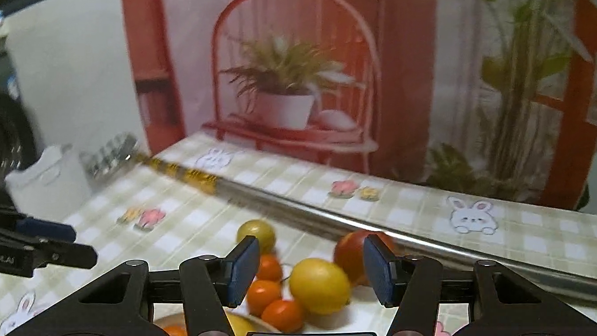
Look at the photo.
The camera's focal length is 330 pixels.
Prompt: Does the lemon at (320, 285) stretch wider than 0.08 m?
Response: No

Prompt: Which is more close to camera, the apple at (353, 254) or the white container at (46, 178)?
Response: apple

